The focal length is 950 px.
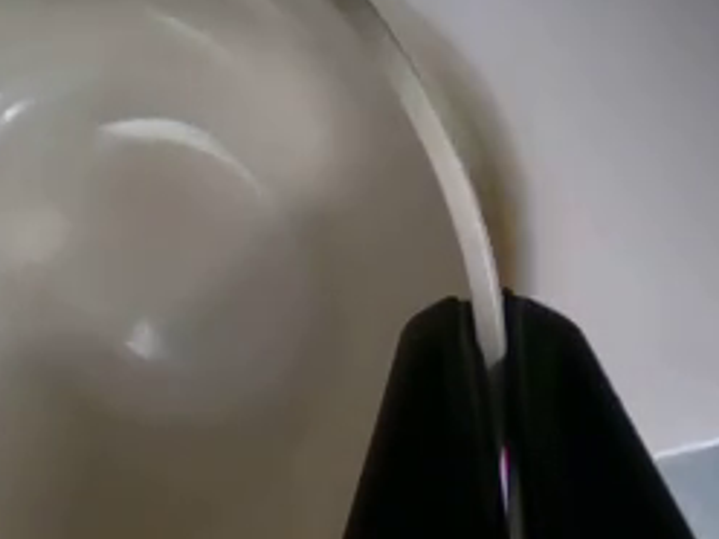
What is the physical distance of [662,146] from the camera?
0.738 feet

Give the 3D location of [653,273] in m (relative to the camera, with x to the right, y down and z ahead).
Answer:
(0.070, 0.001, 0.222)

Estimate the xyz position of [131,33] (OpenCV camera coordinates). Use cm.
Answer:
(-3.9, -4.1, 17.3)

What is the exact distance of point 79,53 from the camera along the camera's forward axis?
178 mm

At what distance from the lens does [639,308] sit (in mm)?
222

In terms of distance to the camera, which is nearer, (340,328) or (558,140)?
(340,328)

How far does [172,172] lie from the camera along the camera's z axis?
0.611ft

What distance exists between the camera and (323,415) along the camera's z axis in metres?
0.18

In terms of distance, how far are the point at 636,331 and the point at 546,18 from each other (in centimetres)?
8.1

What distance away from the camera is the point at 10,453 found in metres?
0.19

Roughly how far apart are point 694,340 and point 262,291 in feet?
0.34

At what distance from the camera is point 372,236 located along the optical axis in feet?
0.55

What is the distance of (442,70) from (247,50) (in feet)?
0.29

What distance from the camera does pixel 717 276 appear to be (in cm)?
21.7

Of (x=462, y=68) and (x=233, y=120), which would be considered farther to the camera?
(x=462, y=68)

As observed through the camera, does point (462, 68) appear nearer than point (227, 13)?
No

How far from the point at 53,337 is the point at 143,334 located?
1.9 cm

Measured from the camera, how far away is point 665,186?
0.22 meters

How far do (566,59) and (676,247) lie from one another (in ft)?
0.18

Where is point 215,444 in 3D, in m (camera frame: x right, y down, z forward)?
(-0.028, 0.035, 0.189)
